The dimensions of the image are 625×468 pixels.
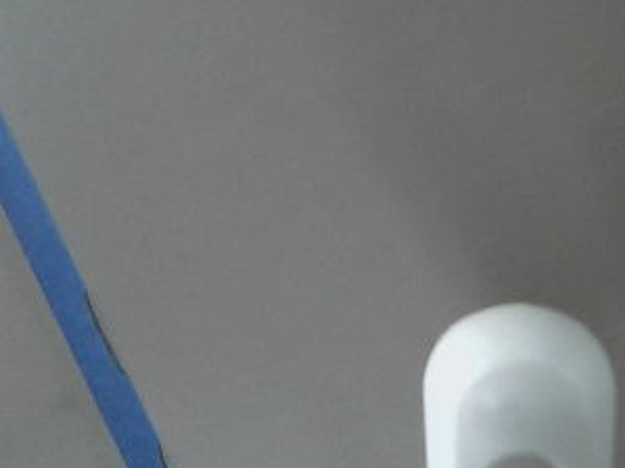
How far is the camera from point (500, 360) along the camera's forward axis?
12.7 cm

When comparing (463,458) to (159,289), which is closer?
(463,458)

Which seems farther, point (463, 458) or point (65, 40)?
point (65, 40)

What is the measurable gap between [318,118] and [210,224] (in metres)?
0.037

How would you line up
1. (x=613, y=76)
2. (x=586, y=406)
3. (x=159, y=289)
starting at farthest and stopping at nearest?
(x=159, y=289) > (x=613, y=76) > (x=586, y=406)

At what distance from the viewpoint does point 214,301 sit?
0.240 metres

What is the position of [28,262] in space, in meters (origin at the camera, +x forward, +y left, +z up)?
(0.251, 0.069, -0.007)

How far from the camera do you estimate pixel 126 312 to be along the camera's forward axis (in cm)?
24.5

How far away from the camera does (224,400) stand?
23.8 cm

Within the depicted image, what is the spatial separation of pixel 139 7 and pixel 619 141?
122 millimetres

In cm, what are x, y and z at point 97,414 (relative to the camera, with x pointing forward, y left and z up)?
(24.5, 5.2, -4.4)

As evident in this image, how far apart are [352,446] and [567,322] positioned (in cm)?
10.8

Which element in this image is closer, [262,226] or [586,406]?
[586,406]

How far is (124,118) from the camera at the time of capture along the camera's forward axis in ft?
0.813

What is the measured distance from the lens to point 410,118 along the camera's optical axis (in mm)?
233

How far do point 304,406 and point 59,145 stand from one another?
0.089 metres

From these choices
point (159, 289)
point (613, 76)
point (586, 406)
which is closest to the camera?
point (586, 406)

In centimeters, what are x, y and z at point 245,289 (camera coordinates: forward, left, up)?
(23.9, 1.6, -1.3)

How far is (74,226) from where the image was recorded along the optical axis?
249mm

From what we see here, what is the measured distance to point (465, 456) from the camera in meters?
0.128

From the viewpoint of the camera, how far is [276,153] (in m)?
0.239

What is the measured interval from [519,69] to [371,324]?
70 millimetres

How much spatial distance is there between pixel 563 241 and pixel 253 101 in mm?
82
